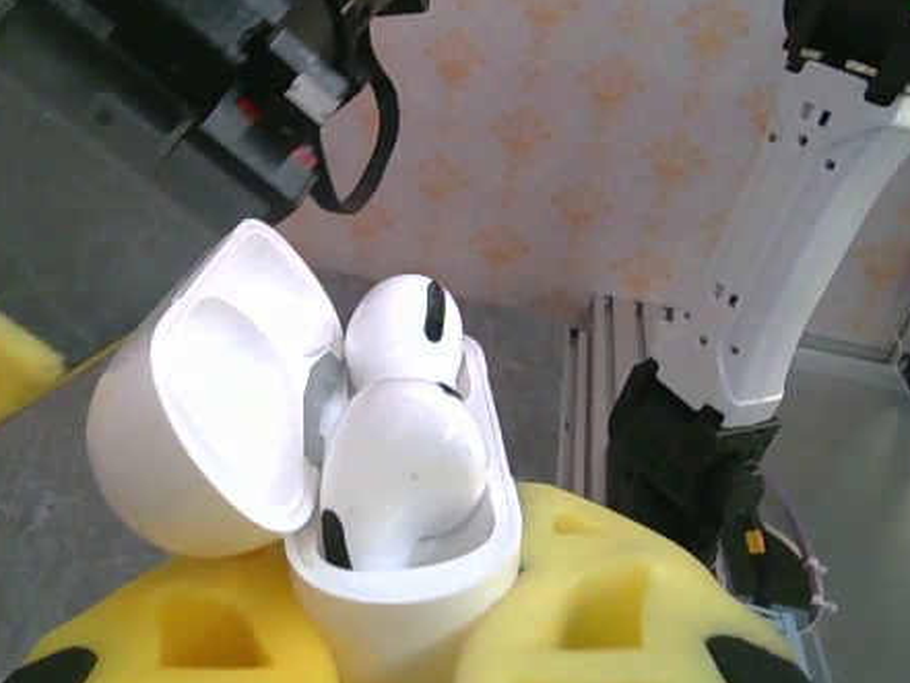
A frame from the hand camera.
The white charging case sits 71 millimetres from the camera.
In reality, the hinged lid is 23 millimetres wide.
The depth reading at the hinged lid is 75 millimetres.
